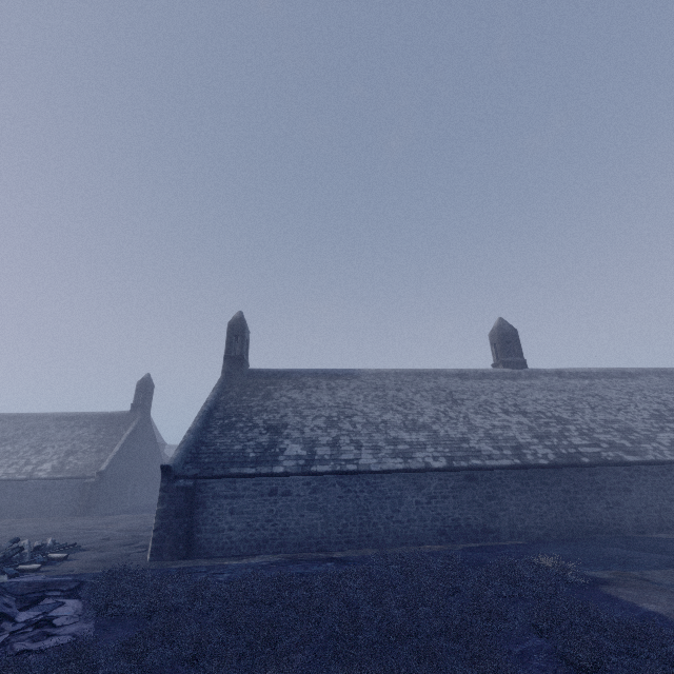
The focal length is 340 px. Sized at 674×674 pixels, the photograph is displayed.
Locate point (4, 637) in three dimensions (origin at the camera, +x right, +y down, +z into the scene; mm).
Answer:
(-6451, 5838, 6543)

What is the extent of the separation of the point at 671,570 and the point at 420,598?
823 centimetres

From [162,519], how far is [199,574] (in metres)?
3.19

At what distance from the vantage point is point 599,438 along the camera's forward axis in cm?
1655

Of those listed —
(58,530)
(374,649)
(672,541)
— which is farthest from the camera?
(58,530)

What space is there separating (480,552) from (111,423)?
35.0 meters

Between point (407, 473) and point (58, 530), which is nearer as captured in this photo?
point (407, 473)

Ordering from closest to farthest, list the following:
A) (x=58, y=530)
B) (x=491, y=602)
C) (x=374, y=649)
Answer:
(x=374, y=649), (x=491, y=602), (x=58, y=530)

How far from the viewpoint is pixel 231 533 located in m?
13.0

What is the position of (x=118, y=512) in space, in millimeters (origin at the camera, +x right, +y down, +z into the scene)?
(-18399, 14764, 28375)

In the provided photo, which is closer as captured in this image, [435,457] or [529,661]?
[529,661]

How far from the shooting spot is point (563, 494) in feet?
47.6

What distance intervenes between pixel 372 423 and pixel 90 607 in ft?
39.4

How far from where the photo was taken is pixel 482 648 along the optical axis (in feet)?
16.8

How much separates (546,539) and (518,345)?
13.7 m

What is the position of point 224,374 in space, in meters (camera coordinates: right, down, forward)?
(-6.87, 2.29, 20.66)

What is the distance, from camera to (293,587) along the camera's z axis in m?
8.05

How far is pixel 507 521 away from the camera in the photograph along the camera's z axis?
45.8 ft

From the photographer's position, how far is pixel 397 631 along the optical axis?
589 centimetres

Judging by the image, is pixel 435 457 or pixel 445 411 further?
pixel 445 411

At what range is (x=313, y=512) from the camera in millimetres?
13492

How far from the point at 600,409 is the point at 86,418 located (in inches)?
1710

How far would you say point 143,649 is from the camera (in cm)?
559
